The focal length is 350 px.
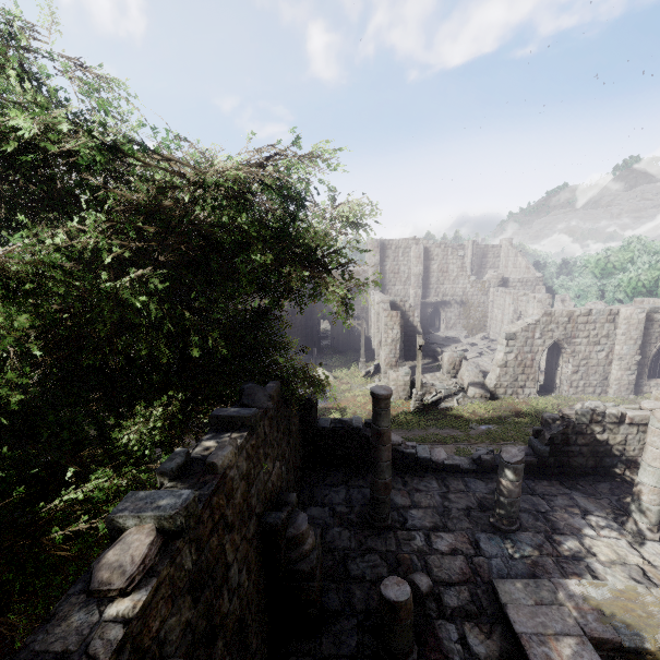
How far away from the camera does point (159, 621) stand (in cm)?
307

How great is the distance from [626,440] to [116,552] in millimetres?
14376

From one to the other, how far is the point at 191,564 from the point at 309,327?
38.7 m

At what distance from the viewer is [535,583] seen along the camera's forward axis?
24.8ft

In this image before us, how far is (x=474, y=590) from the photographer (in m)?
7.78

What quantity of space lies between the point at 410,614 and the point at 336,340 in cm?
3743

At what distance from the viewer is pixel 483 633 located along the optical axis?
6853mm

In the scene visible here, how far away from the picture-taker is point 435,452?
12524 mm

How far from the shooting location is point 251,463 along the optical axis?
5.91 metres

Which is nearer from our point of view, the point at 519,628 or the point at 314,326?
the point at 519,628

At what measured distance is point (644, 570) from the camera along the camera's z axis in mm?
8238

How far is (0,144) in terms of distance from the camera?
16.4 ft

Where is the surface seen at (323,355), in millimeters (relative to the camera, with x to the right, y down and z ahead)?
(-784, 3016, 41344)

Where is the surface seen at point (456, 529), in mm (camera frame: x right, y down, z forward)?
(3488, 5513, 9572)

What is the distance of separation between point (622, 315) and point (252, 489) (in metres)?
25.7

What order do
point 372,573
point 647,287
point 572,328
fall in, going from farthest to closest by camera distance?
point 647,287 > point 572,328 > point 372,573

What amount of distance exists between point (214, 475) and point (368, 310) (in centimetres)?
3914

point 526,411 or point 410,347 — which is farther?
point 410,347

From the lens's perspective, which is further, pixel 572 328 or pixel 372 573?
pixel 572 328

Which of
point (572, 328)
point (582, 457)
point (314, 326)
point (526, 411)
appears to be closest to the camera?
point (582, 457)

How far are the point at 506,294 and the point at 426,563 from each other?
34239 mm

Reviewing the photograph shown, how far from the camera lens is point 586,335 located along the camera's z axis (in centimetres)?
2269

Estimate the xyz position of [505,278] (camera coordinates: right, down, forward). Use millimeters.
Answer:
(20662, -5990, 41596)
